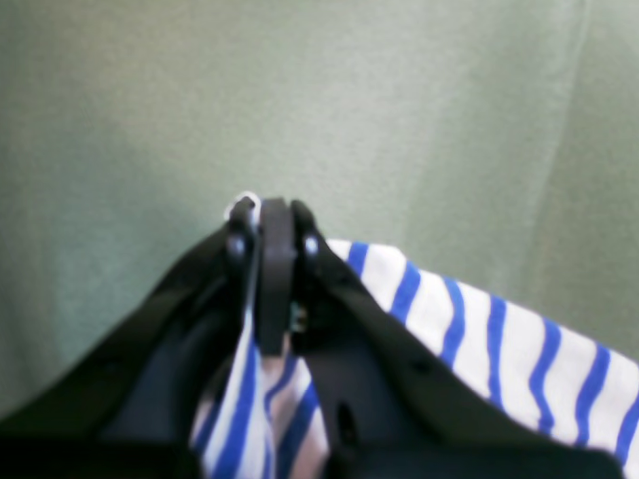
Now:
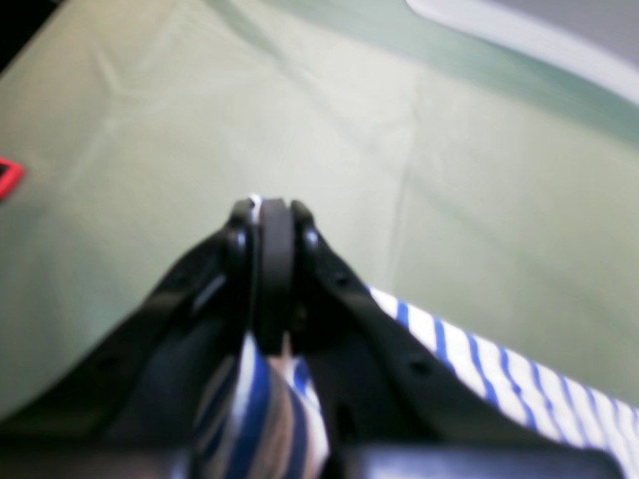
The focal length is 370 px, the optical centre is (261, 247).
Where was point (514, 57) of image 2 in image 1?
out of view
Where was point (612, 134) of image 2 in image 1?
out of view
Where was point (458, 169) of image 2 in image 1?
out of view
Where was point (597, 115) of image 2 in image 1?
out of view
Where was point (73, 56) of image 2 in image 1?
out of view
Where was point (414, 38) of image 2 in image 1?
out of view
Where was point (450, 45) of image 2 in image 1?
out of view
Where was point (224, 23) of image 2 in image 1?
out of view
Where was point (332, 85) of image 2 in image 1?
out of view
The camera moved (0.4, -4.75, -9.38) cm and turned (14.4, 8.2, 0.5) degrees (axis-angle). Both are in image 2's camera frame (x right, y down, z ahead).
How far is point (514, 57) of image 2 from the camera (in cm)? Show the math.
Match in image 1: out of view, so can't triangulate
Depth ≈ 38.9 cm
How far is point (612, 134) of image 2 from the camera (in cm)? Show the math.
Match in image 1: out of view, so can't triangulate
Depth ≈ 35.1 cm
